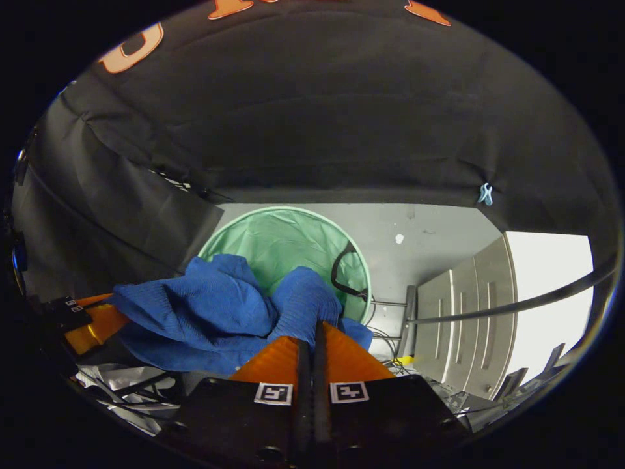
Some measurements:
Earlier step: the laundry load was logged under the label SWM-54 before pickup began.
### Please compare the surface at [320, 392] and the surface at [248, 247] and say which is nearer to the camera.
the surface at [320, 392]

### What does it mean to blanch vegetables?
Boil briefly, then chill in ice water

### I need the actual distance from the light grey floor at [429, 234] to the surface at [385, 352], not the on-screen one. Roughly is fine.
approximately 601 millimeters

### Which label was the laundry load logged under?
SWM-54

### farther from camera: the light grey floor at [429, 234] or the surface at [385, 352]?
the light grey floor at [429, 234]

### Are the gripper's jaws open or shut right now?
The gripper looks closed, with its orange fingers nearly together around the fabric.

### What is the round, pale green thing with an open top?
It looks like a round fabric basket or hamper.

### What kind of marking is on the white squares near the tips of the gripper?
Black-and-white square tag patterns

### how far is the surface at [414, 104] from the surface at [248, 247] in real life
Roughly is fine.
approximately 694 millimeters

